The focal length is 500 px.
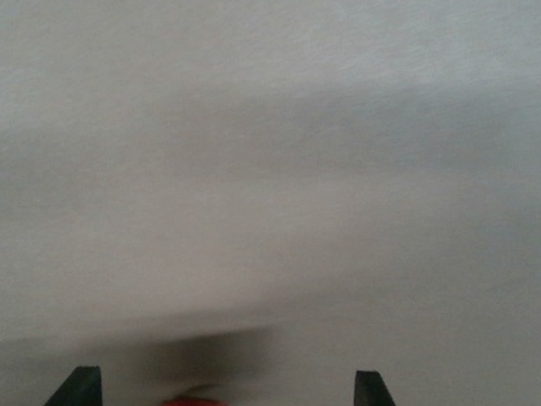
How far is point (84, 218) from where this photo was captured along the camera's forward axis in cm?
16.7

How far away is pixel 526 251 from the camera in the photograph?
20.8 centimetres

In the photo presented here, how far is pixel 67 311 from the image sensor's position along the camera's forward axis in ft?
0.56

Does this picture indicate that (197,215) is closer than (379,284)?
Yes

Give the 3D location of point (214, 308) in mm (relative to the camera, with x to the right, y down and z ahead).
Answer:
(-21, 39, 183)

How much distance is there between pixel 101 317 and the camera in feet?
0.57

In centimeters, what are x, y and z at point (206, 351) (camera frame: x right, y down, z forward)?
(-2.4, 5.5, 18.5)

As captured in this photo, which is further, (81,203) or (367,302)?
(367,302)

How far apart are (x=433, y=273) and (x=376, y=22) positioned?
98mm

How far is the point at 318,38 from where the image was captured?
0.17 metres

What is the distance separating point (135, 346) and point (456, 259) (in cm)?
12.9

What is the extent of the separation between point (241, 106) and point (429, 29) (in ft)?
0.24

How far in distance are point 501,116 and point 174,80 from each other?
124 mm

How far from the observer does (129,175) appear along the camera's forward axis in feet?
0.55

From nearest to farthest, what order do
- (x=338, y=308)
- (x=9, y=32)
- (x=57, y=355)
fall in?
(x=9, y=32), (x=57, y=355), (x=338, y=308)

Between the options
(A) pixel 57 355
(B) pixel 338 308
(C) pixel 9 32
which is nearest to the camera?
(C) pixel 9 32

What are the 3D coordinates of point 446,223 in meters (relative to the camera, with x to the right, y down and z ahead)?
(0.069, 0.008, 0.197)

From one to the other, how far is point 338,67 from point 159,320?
11.0 cm

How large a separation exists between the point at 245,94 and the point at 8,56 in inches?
2.97

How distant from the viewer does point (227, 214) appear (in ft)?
0.58

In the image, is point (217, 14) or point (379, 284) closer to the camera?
point (217, 14)

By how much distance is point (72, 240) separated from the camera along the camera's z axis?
16.7 cm

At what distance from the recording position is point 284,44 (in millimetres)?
171
